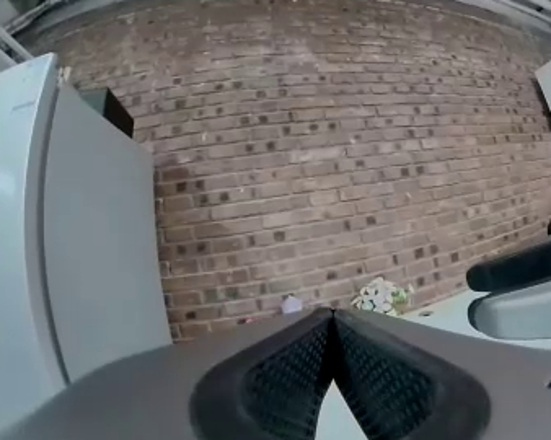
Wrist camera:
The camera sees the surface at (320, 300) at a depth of 93 centimeters.
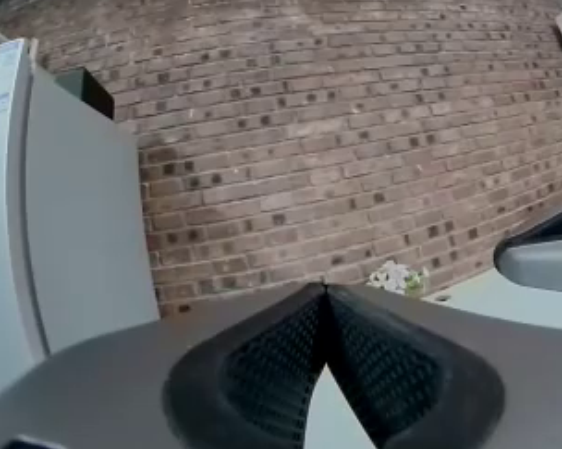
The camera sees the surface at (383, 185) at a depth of 99 centimeters.
